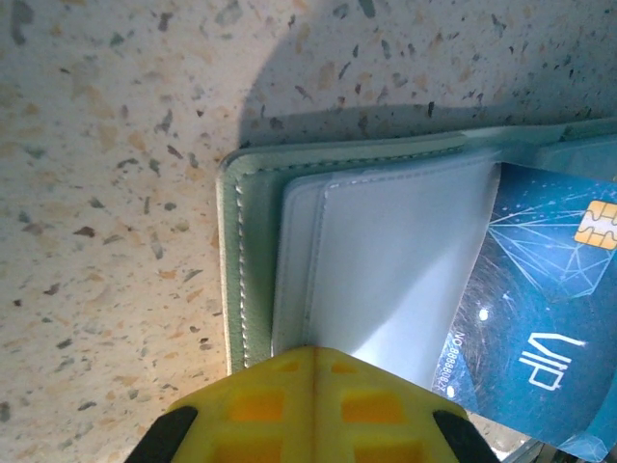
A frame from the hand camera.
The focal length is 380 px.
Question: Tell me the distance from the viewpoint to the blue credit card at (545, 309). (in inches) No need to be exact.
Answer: 4 in

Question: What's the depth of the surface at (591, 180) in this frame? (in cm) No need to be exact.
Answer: 9 cm

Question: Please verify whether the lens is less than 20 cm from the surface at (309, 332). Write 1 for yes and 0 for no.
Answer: 1

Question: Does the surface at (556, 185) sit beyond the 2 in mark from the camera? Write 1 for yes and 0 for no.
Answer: 1

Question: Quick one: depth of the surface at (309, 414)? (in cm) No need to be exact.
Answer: 6 cm

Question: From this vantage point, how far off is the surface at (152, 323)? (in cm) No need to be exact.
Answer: 7 cm

